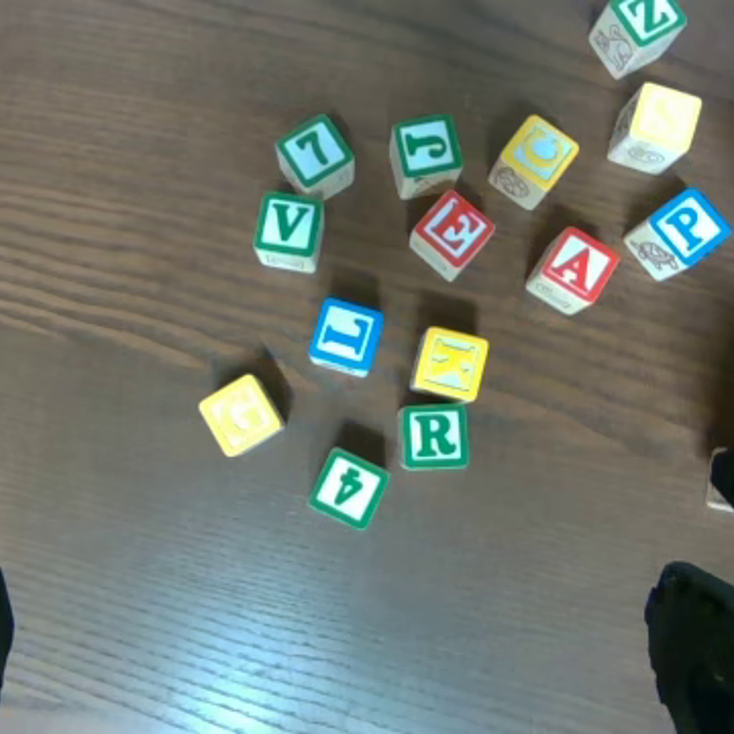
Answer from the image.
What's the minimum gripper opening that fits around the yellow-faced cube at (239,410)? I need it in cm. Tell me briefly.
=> Approximately 3.1 cm.
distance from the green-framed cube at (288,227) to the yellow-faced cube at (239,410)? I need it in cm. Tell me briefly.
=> That's roughly 9.3 cm.
